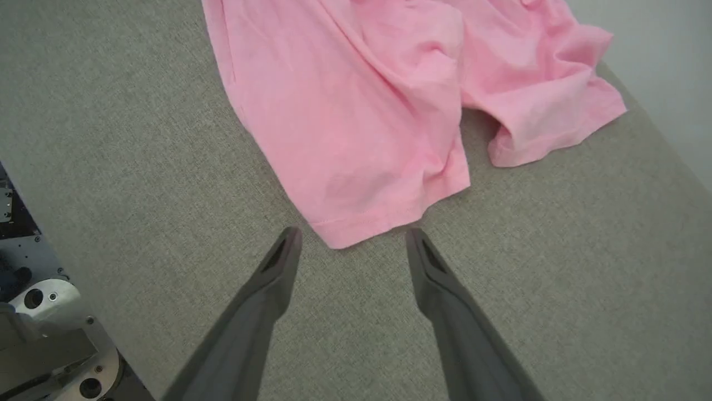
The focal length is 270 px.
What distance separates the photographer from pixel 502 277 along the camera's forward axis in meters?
0.19

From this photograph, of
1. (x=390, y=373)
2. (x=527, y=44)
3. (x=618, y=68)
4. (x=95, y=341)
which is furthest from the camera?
(x=95, y=341)

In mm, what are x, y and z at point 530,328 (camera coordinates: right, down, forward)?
(126, 91, 190)

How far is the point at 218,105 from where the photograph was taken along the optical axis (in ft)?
0.63

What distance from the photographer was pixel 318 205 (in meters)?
0.18

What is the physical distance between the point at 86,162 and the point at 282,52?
0.16 metres

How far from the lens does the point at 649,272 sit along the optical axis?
0.22 meters

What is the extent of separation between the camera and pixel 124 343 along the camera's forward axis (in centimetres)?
18.3

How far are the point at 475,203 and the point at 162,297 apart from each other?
0.23 metres

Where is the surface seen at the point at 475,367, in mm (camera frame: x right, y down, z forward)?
(26, 35, 57)

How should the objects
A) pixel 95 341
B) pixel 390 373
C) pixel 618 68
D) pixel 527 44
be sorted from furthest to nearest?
pixel 95 341, pixel 618 68, pixel 527 44, pixel 390 373

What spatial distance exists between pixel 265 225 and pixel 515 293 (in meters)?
0.18

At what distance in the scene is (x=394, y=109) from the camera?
18.7 cm

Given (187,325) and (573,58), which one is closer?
(187,325)

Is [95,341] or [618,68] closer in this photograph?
[618,68]

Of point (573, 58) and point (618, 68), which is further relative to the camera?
point (618, 68)

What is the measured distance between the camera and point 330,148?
18.1 centimetres

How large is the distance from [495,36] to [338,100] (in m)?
0.14

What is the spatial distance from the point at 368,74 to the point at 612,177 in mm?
226

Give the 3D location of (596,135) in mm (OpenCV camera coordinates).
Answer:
(215, -57, 235)

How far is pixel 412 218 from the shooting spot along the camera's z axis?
0.19 meters

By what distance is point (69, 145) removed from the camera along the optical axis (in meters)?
0.19

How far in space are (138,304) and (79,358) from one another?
28.8 centimetres
